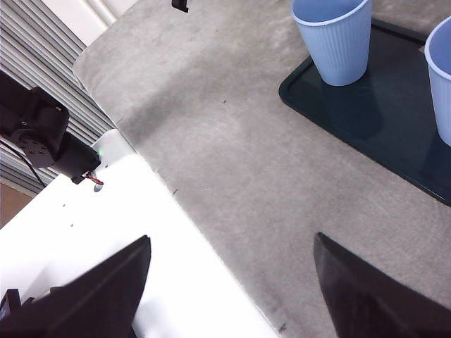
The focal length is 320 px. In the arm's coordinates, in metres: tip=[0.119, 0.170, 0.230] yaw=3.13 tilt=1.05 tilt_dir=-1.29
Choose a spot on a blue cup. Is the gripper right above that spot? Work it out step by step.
Blue cup: pixel (334, 26)
Spot straight below the gripper: (340, 328)
Offset right in the picture ~ 0.061 m
Offset up in the picture ~ 0.248 m
Picture right, in the arm's axes = (cos(yaw), sin(yaw)) = (cos(3.13), sin(3.13)) = (-1.000, 0.012)
Picture up, in the arm's axes = (-sin(yaw), cos(yaw)) = (-0.012, -1.000)
Move = offset right * picture right + offset up * picture up = 0.061 * (-1.000, 0.012) + 0.248 * (-0.012, -1.000) = (-0.064, -0.247) m
Goal = tip + move = (0.119, 0.170) + (-0.064, -0.247) = (0.055, -0.077) m
Distance to move = sqrt((-0.064)**2 + (-0.247)**2) = 0.255 m
Lined up (within 0.02 m)? 0.255 >= 0.02, so no
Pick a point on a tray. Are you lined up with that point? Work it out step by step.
Tray: pixel (381, 114)
Spot straight below the gripper: (340, 328)
Offset right in the picture ~ 0.087 m
Offset up in the picture ~ 0.211 m
Picture right, in the arm's axes = (cos(yaw), sin(yaw)) = (cos(3.13), sin(3.13)) = (-1.000, 0.012)
Picture up, in the arm's axes = (-sin(yaw), cos(yaw)) = (-0.012, -1.000)
Move = offset right * picture right + offset up * picture up = 0.087 * (-1.000, 0.012) + 0.211 * (-0.012, -1.000) = (-0.090, -0.210) m
Goal = tip + move = (0.119, 0.170) + (-0.090, -0.210) = (0.029, -0.040) m
Distance to move = sqrt((-0.090)**2 + (-0.210)**2) = 0.228 m
Lined up (within 0.02 m)? 0.228 >= 0.02, so no
